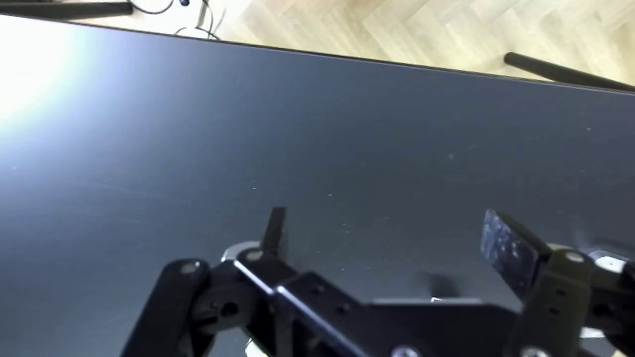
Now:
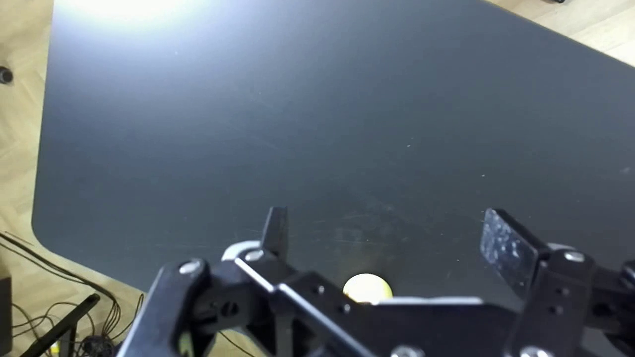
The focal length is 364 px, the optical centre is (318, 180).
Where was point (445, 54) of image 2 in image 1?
[247, 102]
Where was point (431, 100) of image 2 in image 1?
[254, 144]
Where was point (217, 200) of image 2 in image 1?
[111, 277]
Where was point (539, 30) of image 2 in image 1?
[320, 59]
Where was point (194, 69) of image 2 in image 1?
[34, 177]
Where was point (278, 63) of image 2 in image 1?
[104, 150]
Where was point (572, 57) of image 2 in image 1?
[359, 74]
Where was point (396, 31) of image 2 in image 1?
[194, 95]
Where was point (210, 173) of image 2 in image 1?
[94, 258]
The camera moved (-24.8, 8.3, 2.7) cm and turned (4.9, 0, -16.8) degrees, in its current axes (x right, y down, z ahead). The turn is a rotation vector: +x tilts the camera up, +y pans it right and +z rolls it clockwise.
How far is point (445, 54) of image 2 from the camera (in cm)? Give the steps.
In image 1: (247, 102)
Lens distortion: small
Without the rotation = (247, 102) rotated by (-4.9, 0, 16.8) degrees = (269, 117)
Parallax in x = 269 - 445 = -176 px
Pixels from centre = 269 - 318 = -49 px
Depth = (focal length × move right - pixels from centre × move ahead) / parallax = (364 × (-24.8) - (-49) × 2.7) / (-176) = (-9027.2 - (-132.3)) / (-176) = -8894.9 / (-176) = 50.5 cm
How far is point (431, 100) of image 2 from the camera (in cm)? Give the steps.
In image 1: (254, 144)
Lens distortion: small
Without the rotation = (254, 144) rotated by (-4.9, 0, 16.8) degrees = (263, 158)
Parallax in x = 263 - 431 = -168 px
Pixels from centre = 263 - 318 = -55 px
Depth = (focal length × move right - pixels from centre × move ahead) / parallax = (364 × (-24.8) - (-55) × 2.7) / (-168) = (-9027.2 - (-148.5)) / (-168) = -8878.7 / (-168) = 52.8 cm
